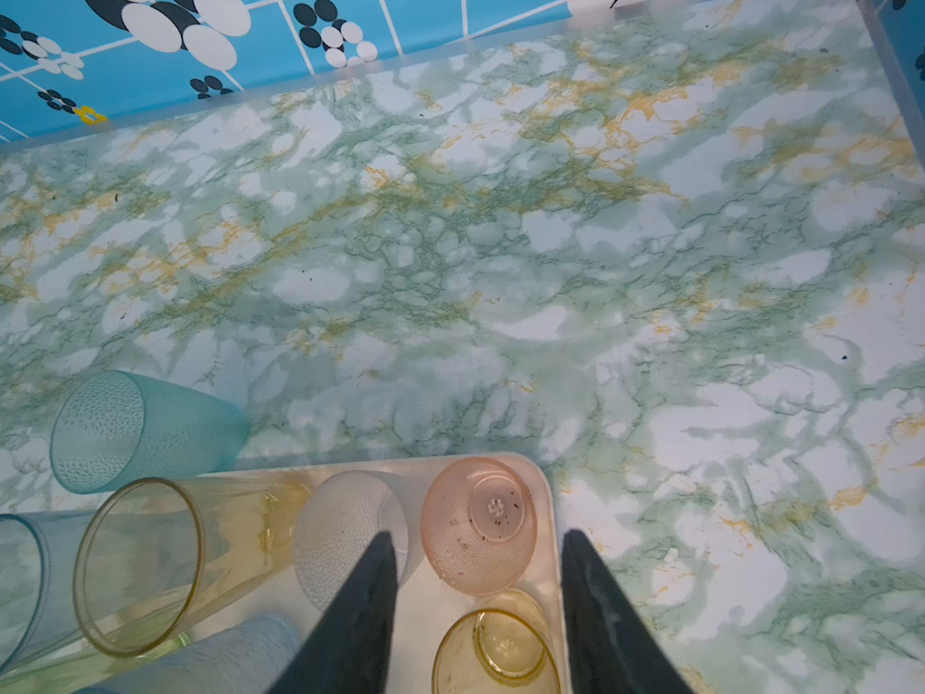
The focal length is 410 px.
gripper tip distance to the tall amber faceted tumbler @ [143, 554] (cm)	28
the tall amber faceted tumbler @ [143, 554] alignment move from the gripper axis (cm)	21 left, 16 down
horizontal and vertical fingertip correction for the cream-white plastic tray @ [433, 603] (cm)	3 left, 24 down
